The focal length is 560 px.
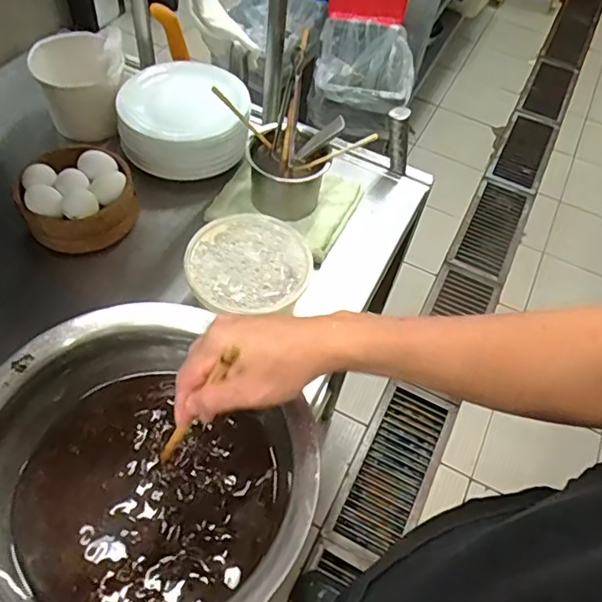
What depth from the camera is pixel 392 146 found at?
85.3cm

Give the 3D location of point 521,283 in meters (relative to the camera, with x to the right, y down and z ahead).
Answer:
(0.739, -0.059, 1.862)

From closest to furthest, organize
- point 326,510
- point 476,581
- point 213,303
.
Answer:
point 476,581 → point 213,303 → point 326,510

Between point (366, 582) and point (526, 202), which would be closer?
point (366, 582)

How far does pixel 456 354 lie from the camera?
40.9cm

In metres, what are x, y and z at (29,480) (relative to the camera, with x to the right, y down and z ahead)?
(-0.253, 0.167, 0.517)

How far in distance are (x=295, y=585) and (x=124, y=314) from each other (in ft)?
3.355

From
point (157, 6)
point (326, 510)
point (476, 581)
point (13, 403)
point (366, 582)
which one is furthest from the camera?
point (326, 510)

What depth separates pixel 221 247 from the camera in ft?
2.178

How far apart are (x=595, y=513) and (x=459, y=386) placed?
0.174 m

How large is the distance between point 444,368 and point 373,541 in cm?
114.6

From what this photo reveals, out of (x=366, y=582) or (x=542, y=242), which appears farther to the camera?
(x=542, y=242)

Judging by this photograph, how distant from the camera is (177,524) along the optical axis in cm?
51.1

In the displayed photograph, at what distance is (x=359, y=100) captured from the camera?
1.520 metres

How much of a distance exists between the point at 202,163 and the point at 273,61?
0.179m

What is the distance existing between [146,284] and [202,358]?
0.353m

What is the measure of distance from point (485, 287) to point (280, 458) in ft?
4.892

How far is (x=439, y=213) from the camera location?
6.709 feet

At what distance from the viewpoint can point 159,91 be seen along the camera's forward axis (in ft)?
2.593

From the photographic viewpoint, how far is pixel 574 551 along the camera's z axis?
8.99 inches

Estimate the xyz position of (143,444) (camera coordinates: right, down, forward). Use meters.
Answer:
(-0.154, 0.139, 0.540)

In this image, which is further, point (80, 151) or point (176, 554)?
point (80, 151)

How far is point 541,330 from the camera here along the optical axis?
0.402m
